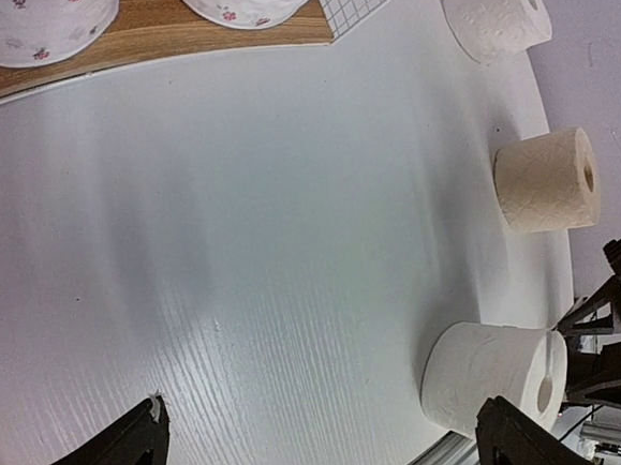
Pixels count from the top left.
The correct sideways move for the gripper to line up with the plain white paper towel roll at (478, 363) is to the right.
To get to the spot where the plain white paper towel roll at (478, 363) is, the tan roll at (545, 174) should go, by the camera's axes, 0.11 m to the left, 0.17 m down and 0.07 m back.
